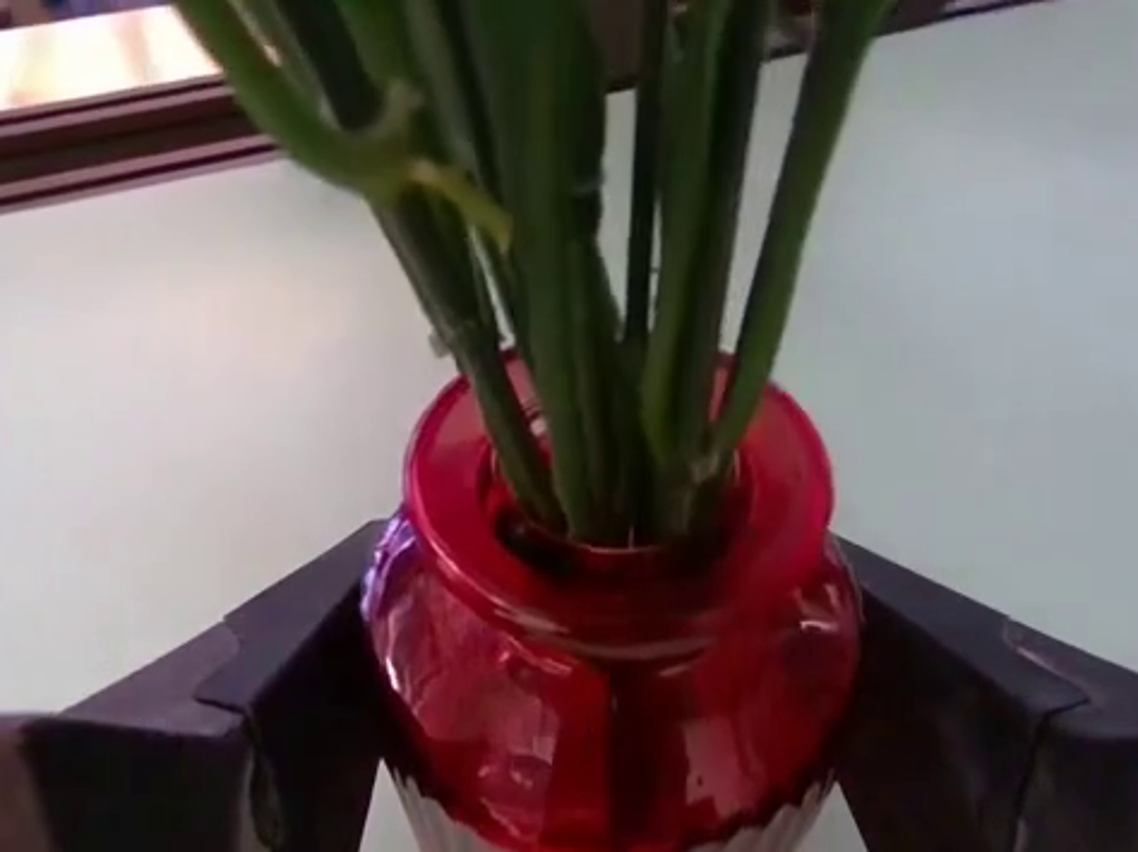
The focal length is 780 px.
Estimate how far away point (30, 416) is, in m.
0.229
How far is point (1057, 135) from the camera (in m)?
0.324
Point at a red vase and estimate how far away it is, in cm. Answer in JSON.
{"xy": [618, 687], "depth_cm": 6.9}
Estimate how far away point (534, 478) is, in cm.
7.2
